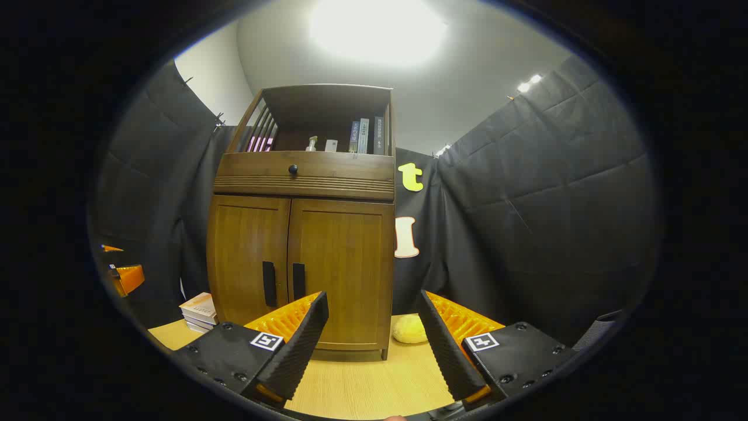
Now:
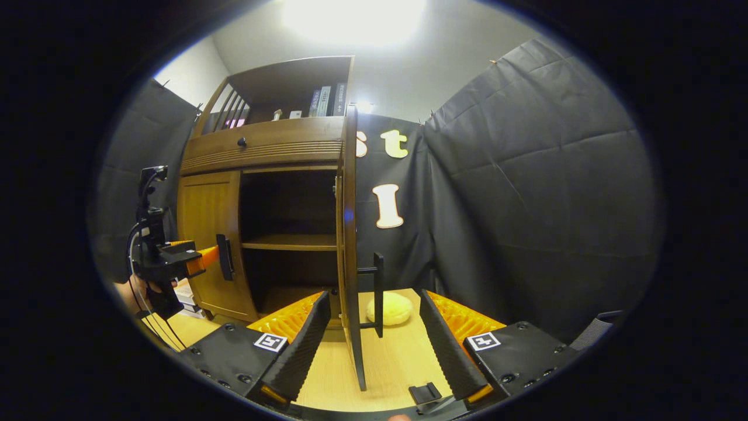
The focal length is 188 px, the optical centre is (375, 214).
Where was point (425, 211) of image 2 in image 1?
[438, 243]
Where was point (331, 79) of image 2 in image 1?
[369, 112]
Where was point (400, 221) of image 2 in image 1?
[415, 251]
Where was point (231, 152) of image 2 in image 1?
[279, 178]
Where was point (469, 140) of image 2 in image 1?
[483, 177]
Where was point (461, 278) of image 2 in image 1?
[471, 302]
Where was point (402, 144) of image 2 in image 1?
[418, 177]
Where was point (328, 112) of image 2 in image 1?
[369, 147]
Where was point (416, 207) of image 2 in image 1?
[430, 239]
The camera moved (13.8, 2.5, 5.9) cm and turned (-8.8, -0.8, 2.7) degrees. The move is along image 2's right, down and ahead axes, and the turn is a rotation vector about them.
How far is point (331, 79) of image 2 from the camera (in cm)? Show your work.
In image 1: (369, 112)
Lens distortion: too large to triangulate
Depth by eye ~ 60.8 cm
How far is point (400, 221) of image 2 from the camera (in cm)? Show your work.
In image 1: (415, 251)
Lens distortion: small
Corrected for the turn = (415, 251) rotated by (8.8, 0.8, -2.7) degrees = (418, 220)
Disparity in x = 418 - 400 = 18 px
Pixels from centre = 418 - 375 = 43 px
Depth = (focal length * move right - pixels from centre * move ahead) / disparity = (188 * 13.8 - 43 * 5.9) / 18 = (2594.4 - 253.7) / 18 = 2340.7 / 18 = 130.0 cm
